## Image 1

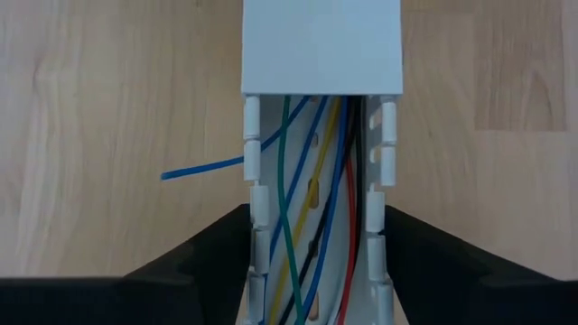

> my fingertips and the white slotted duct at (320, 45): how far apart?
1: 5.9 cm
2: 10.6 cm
1
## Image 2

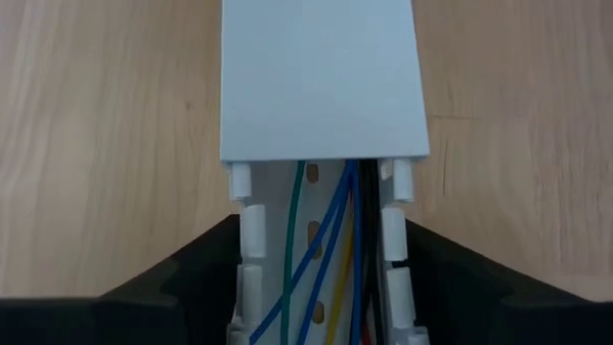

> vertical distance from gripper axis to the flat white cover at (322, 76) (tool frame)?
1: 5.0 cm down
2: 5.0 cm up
2
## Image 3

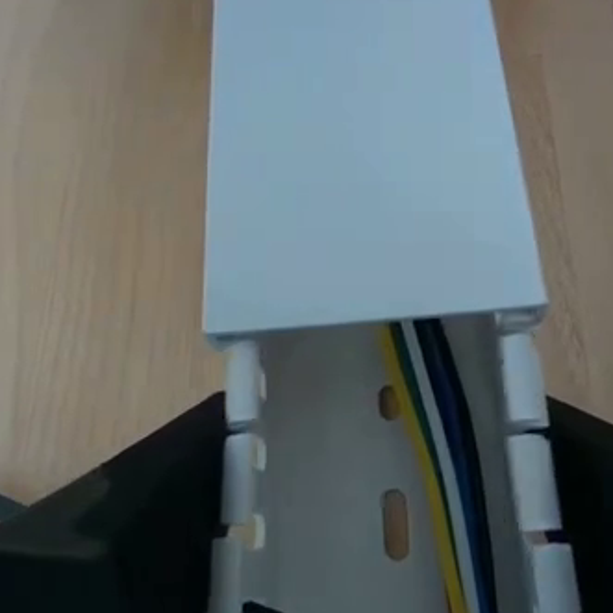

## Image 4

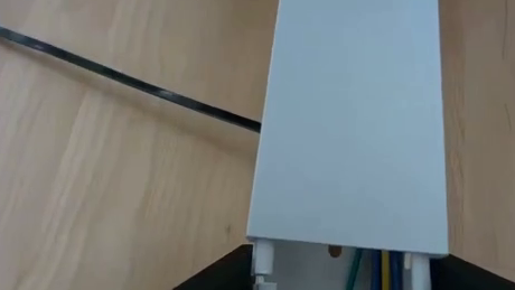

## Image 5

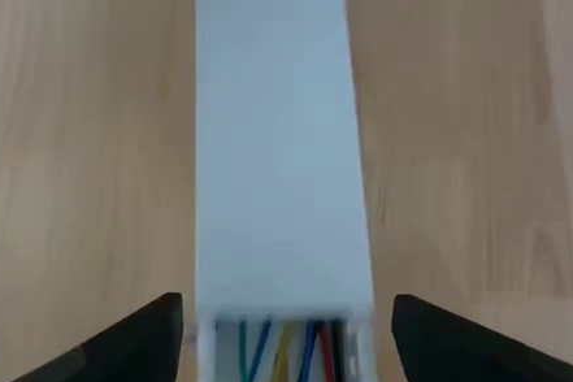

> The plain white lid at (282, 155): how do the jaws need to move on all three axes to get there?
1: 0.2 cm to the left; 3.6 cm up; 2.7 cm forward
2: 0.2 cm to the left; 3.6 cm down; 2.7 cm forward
1
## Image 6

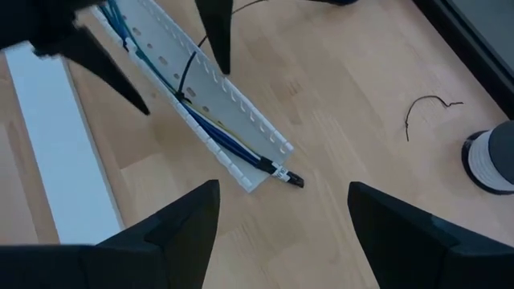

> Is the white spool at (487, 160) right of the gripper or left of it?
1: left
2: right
2
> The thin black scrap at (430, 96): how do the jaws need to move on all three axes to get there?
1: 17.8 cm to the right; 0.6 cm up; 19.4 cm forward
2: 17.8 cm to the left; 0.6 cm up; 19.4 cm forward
1
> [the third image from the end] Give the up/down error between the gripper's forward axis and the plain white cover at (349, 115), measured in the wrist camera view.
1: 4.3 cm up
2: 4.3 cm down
1
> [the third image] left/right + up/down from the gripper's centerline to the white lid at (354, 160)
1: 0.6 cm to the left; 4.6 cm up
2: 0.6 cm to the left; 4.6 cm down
1
